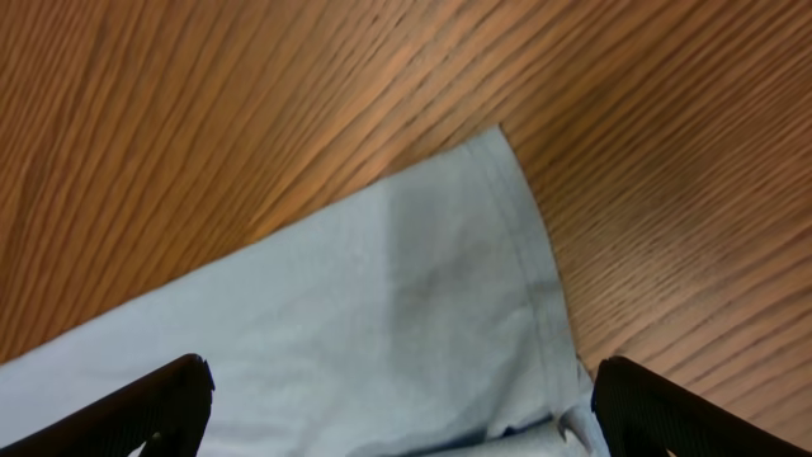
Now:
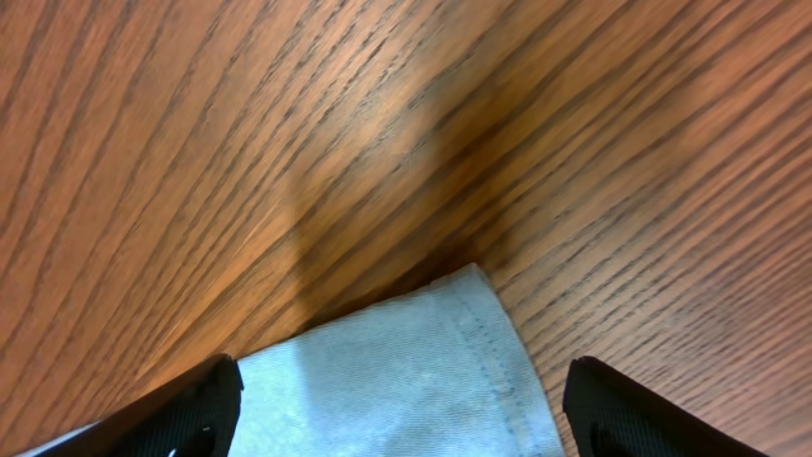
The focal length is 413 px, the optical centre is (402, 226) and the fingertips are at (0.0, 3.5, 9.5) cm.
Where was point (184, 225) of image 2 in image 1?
[296, 103]
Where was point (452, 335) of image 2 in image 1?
[481, 183]
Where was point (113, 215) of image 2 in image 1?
[247, 96]
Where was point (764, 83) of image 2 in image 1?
out of view
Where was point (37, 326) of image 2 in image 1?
[185, 183]
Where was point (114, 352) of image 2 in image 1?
[236, 203]
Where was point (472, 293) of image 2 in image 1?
[495, 148]
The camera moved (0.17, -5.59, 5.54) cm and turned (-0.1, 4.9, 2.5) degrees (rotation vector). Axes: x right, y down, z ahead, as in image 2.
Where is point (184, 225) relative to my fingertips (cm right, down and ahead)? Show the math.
Same point in image 1: (296, 103)
Lens distortion: small
Corrected for the turn = (296, 103) rotated by (0.1, -4.9, -2.5) degrees = (252, 105)
Disparity in y = 105 - 225 = -120 px
Pixels from centre = 105 - 226 = -121 px
Depth = (focal length * move down - pixels from centre * move ahead) / disparity = (413 * (-5.59) - (-121) * 5.54) / (-120) = (-2308.67 - (-670.34)) / (-120) = -1638.33 / (-120) = 13.7 cm
Right of the camera = (x - centre x) * depth / focal length = (184 - 402) * 13.7 / 413 = -7.2 cm
Down from the camera = (y - centre y) * depth / focal length = (225 - 226) * 13.7 / 413 = 0.0 cm
Offset = (right, down, depth) - fingertips = (-7.2, 0.0, 13.7) - (0.0, 3.5, 9.5) = (-7.2, -3.5, 4.2) cm
Between the fingers? no
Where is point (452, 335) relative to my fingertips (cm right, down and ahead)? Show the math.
Same point in image 1: (481, 183)
Lens distortion: small
Corrected for the turn = (481, 183) rotated by (0.1, -4.9, -2.5) degrees = (443, 180)
Disparity in y = 180 - 335 = -155 px
Pixels from centre = 180 - 226 = -46 px
Depth = (focal length * move down - pixels from centre * move ahead) / disparity = (413 * (-5.59) - (-46) * 5.54) / (-155) = (-2308.67 - (-254.84)) / (-155) = -2053.83 / (-155) = 13.3 cm
Right of the camera = (x - centre x) * depth / focal length = (452 - 402) * 13.3 / 413 = 1.6 cm
Down from the camera = (y - centre y) * depth / focal length = (335 - 226) * 13.3 / 413 = 3.5 cm
Offset = (right, down, depth) - fingertips = (1.6, 3.5, 13.3) - (0.0, 3.5, 9.5) = (1.6, 0.0, 3.8) cm
Between the fingers? no
